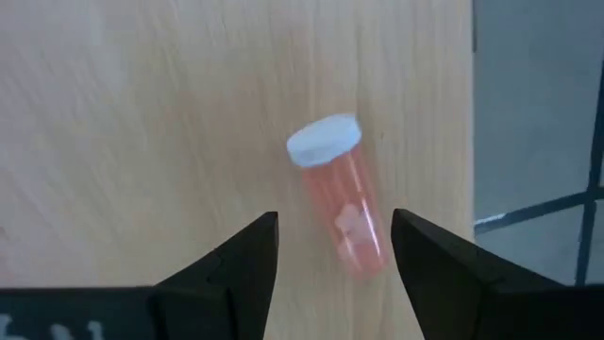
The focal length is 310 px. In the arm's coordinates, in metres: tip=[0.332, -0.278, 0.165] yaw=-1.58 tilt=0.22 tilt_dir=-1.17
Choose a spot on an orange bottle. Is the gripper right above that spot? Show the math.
Orange bottle: pixel (339, 197)
Spot straight below the gripper: (322, 204)
Offset right in the picture ≈ 0.007 m
Offset up in the picture ≈ 0.003 m
Picture right, in the arm's axes = (cos(yaw), sin(yaw)) = (cos(-1.58), sin(-1.58)) = (-0.009, -1.000)
Picture up, in the arm's axes = (-sin(yaw), cos(yaw)) = (1.000, -0.009)
Move = offset right × picture right + offset up × picture up = 0.007 × (-0.009, -1.000) + 0.003 × (1.000, -0.009) = (0.003, -0.007) m
Goal = tip + move = (0.332, -0.278) + (0.003, -0.007) = (0.335, -0.285) m
Distance to move = √(0.003² + (-0.007)²) = 0.008 m
Lined up (within 0.02 m)? 0.008 < 0.02, so yes
